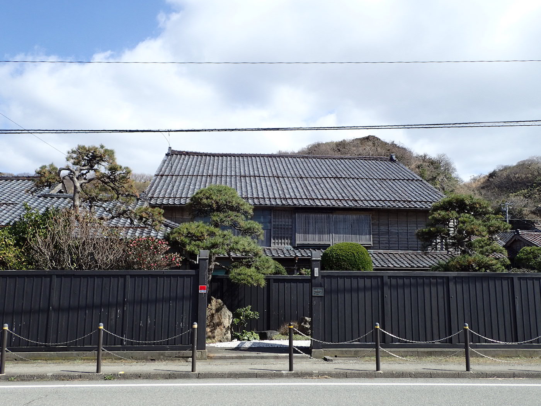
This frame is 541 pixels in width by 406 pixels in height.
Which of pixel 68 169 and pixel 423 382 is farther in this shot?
pixel 68 169

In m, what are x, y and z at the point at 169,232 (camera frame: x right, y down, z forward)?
(-3.10, 0.91, 13.59)

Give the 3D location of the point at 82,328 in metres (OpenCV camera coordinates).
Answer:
(-4.78, 3.19, 11.19)

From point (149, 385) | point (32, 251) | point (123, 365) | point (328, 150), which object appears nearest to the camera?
point (149, 385)

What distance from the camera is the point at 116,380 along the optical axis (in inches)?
355

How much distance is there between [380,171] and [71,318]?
849 inches

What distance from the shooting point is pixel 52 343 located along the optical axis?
11.0m

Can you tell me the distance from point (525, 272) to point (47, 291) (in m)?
14.3

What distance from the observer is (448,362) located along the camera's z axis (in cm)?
1101

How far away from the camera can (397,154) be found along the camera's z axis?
62.2 m

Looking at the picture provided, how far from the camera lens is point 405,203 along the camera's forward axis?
74.1 feet

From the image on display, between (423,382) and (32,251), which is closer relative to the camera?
(423,382)

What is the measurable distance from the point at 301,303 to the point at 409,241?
9277mm

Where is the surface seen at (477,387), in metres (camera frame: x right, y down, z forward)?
(3.96, 3.53, 8.45)

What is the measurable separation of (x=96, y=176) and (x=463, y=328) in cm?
1210

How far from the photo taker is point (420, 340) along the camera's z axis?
11.8m

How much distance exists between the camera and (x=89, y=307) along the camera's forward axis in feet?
37.0

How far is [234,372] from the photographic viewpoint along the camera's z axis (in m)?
9.34

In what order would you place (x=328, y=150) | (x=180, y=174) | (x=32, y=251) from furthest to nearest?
1. (x=328, y=150)
2. (x=180, y=174)
3. (x=32, y=251)

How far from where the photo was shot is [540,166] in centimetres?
5941

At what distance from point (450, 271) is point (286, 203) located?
32.3 ft

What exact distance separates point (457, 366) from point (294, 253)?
10.3 meters
